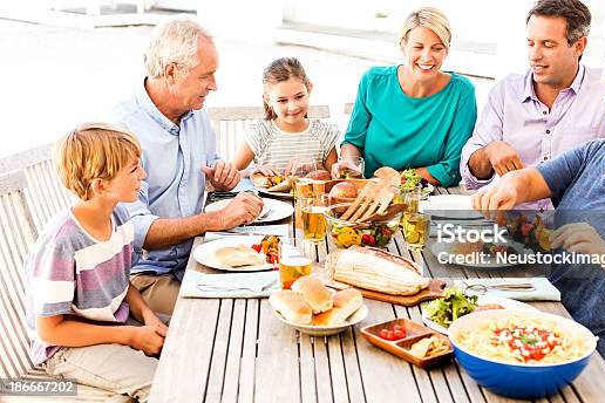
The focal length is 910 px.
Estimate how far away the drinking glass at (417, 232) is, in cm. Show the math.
Edges: (417, 212), (414, 251)
Real size ≈ 10.8 cm
Size in the image = √((417 - 414)² + (251 - 212)²) = 39 px
Depth = focal length · real size / size in the image = 910 · 10.8 / 39 = 252.0 cm
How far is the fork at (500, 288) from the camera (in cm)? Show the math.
Edges: (465, 288), (534, 287)
Real size ≈ 16.5 cm
Size in the image = √((534 - 465)² + (288 - 287)²) = 69 px
Depth = focal length · real size / size in the image = 910 · 16.5 / 69 = 217.6 cm
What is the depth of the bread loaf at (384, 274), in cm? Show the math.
Edges: (327, 256), (424, 289)
Real size ≈ 24.3 cm
Size in the image = √((424 - 327)² + (289 - 256)²) = 102 px
Depth = focal length · real size / size in the image = 910 · 24.3 / 102 = 216.8 cm
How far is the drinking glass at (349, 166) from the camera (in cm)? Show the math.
Edges: (338, 168), (364, 168)
Real size ≈ 8.5 cm
Size in the image = 364 - 338 = 26 px
Depth = focal length · real size / size in the image = 910 · 8.5 / 26 = 297.5 cm
